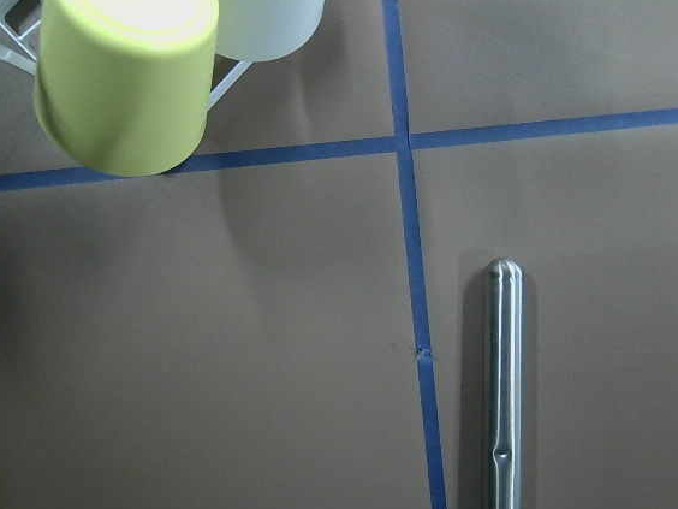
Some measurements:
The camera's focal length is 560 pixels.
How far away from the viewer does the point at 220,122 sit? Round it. 35 cm
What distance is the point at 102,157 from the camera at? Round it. 24 cm
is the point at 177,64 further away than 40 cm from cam no
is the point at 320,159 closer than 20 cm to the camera no
